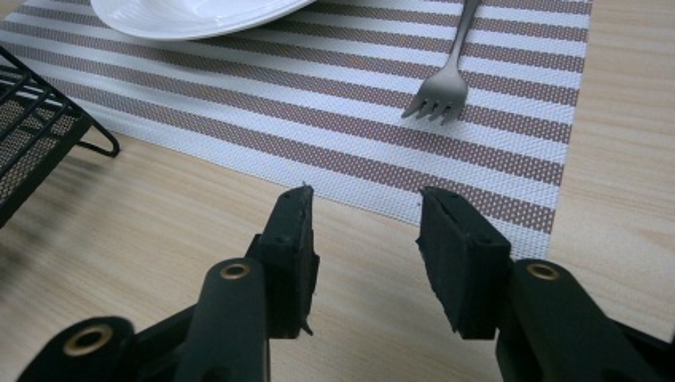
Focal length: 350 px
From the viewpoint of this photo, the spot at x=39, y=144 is 17.4 centimeters away.
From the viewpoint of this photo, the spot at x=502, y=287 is 7.2 centimeters away.
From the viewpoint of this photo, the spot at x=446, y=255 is 8.2 centimeters away.
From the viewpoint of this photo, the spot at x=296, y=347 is 13.0 centimeters away.
